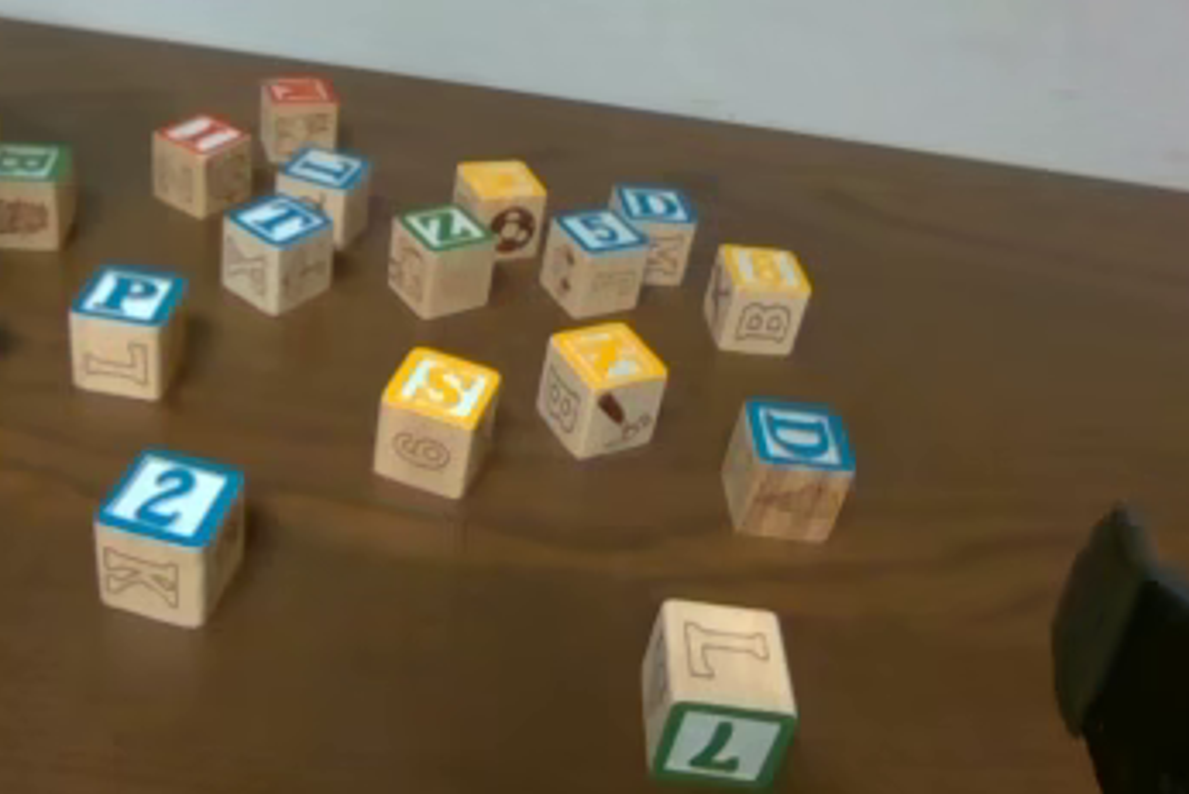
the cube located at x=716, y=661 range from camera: 27 centimeters
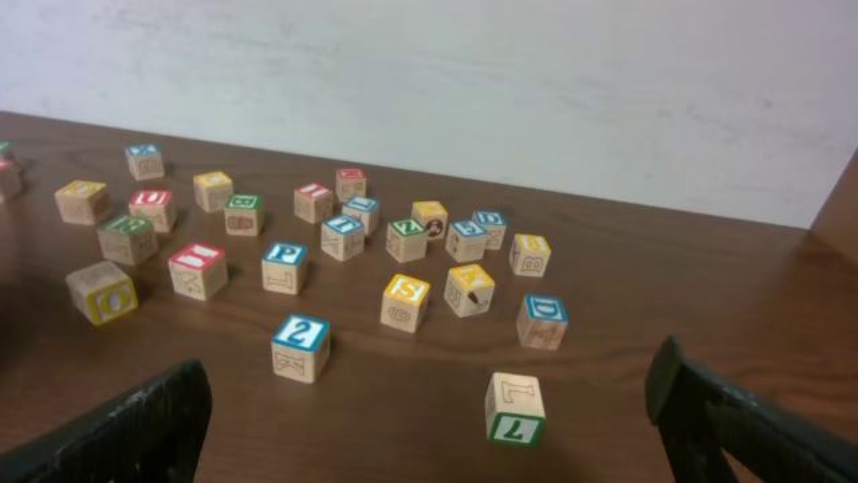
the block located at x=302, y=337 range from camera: 28 centimeters
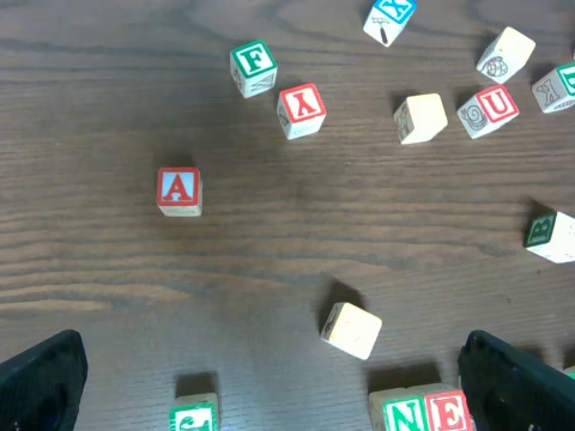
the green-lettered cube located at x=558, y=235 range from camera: 30 centimeters
